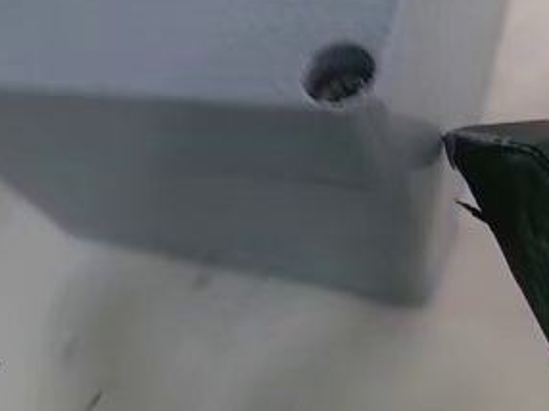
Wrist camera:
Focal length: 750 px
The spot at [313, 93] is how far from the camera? 0.082 m.
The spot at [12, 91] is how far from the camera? 0.094 m.
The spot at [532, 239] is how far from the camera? 0.090 m.
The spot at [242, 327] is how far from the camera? 0.132 m.
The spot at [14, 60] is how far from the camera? 0.094 m.
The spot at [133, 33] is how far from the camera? 0.093 m.
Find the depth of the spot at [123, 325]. 0.136 m.
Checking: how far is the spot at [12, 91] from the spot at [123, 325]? 0.056 m.
